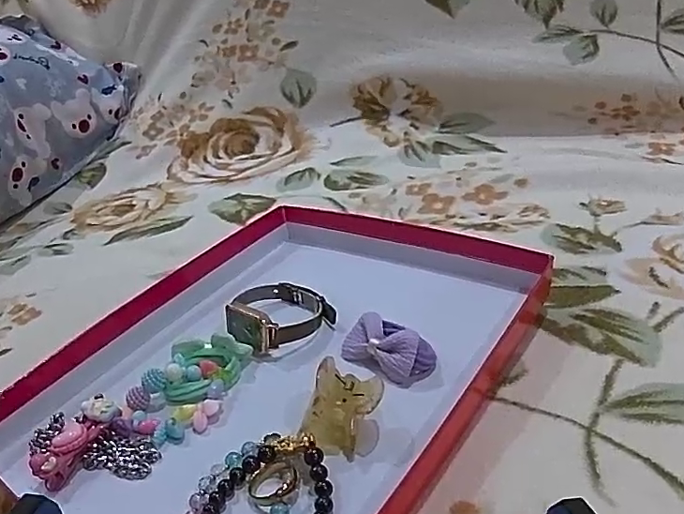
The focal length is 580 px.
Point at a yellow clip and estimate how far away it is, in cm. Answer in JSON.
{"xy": [342, 407], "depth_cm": 25.3}
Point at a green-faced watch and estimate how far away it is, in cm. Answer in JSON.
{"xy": [263, 318], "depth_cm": 32.0}
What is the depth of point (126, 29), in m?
0.777
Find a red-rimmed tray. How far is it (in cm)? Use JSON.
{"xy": [512, 336], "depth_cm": 28.2}
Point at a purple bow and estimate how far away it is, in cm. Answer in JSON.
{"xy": [390, 346], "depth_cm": 29.7}
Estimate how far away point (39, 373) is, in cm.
30.9
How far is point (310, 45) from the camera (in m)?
0.620
